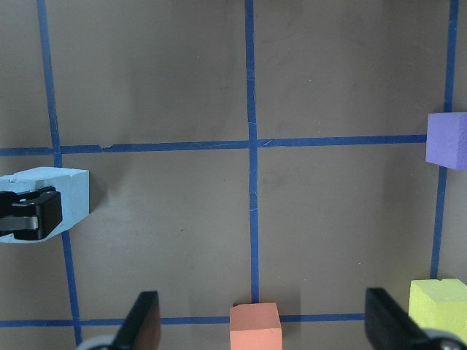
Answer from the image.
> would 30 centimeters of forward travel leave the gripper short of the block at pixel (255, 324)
no
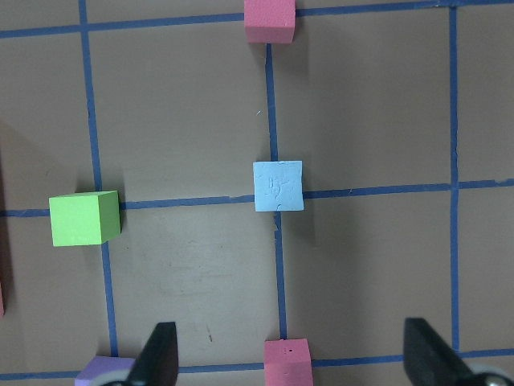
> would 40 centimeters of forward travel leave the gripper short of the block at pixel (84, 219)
no
